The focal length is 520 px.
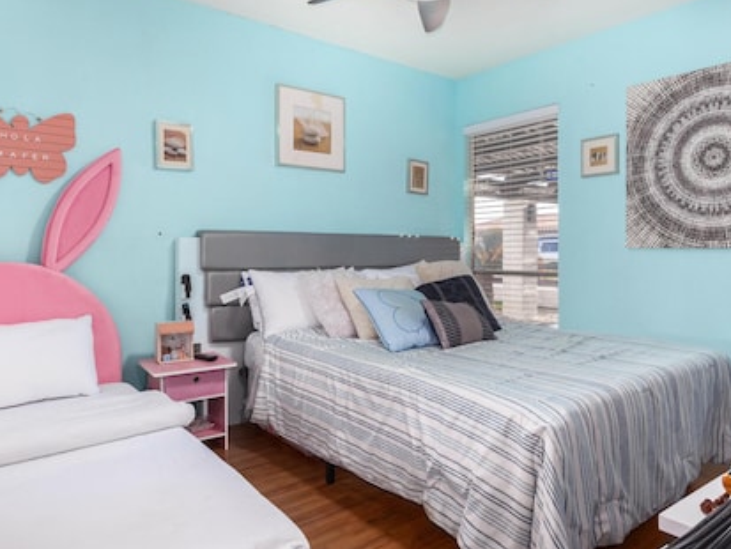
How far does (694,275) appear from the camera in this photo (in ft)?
10.3

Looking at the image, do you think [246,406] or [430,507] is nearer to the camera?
[430,507]

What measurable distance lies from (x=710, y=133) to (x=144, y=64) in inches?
134

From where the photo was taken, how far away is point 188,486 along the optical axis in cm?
157

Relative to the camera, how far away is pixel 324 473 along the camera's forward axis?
110 inches

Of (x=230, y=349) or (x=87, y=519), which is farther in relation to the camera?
(x=230, y=349)

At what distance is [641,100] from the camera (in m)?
3.30

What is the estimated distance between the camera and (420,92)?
14.4ft

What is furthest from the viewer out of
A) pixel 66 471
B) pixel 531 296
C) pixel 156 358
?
pixel 531 296

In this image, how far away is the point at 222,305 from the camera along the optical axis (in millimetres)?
3307

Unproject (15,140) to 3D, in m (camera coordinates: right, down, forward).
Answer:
(-1.76, -0.68, 2.73)

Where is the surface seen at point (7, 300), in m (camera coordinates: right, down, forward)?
(-1.68, 0.11, 2.60)

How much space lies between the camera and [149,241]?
3.16 meters

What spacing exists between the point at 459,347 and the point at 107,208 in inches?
79.7

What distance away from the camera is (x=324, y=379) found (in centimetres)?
254

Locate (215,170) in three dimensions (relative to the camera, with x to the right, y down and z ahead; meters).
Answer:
(-0.95, -0.67, 3.39)

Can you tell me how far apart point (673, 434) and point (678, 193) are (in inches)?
70.0

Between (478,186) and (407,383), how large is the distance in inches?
115

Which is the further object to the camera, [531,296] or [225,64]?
[531,296]

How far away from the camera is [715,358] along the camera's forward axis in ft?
7.65

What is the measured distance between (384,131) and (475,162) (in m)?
0.94

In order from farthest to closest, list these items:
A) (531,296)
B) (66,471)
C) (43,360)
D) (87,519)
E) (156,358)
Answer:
(531,296) → (156,358) → (43,360) → (66,471) → (87,519)

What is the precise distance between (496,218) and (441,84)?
129 cm
